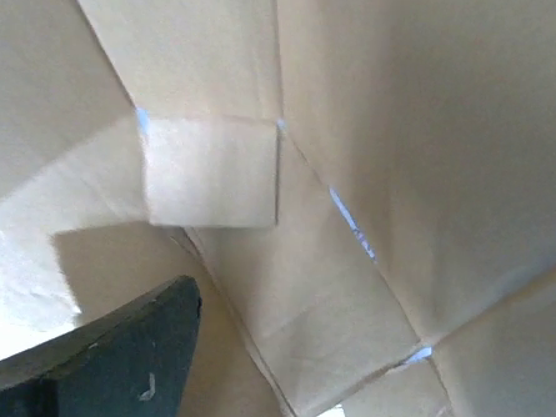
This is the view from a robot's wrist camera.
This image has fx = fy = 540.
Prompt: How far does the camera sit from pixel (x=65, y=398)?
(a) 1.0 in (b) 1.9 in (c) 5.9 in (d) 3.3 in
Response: d

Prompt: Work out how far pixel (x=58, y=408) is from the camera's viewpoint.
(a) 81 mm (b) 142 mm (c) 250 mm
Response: a

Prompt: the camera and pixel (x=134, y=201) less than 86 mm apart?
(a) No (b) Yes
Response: a

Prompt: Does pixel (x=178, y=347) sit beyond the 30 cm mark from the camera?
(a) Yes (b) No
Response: b

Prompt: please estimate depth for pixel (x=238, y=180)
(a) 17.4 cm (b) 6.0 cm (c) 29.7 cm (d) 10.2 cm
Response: a

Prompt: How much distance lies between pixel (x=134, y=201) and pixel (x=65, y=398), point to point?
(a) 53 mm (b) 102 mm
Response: b

